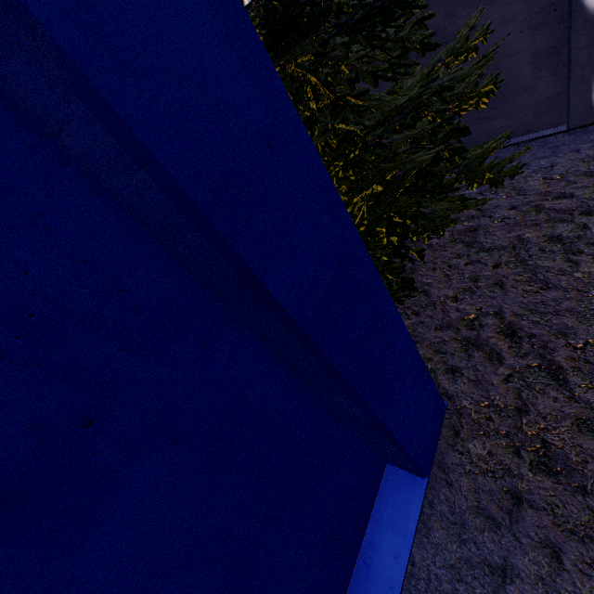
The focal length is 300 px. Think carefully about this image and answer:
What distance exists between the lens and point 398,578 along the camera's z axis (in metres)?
3.08

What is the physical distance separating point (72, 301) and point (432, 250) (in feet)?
19.8

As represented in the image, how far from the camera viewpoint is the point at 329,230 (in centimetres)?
195

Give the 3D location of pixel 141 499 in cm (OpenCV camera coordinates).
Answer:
(-85, 111, 162)

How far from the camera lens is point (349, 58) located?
4629mm

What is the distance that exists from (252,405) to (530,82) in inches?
322

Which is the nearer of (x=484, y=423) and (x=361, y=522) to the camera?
(x=361, y=522)

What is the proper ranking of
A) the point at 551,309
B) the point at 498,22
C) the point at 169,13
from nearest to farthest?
the point at 169,13 < the point at 551,309 < the point at 498,22

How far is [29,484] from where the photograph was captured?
128cm

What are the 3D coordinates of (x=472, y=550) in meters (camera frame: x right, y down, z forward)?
(1.76, 2.54, 2.97)

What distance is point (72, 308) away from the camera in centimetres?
137

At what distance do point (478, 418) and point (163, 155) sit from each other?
428 centimetres

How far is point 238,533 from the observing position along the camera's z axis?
211cm

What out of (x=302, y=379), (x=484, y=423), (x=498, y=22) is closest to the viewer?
(x=302, y=379)

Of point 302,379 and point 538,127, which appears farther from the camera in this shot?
point 538,127

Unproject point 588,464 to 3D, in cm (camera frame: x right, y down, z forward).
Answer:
(289, 166, 295)

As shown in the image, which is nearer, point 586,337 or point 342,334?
point 342,334

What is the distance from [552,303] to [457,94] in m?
3.69

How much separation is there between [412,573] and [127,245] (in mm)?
4070

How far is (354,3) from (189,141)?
12.8ft

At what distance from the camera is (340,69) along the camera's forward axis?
450 centimetres

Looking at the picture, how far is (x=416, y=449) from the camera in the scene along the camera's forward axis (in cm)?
321

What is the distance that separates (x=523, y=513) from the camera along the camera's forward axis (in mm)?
2955
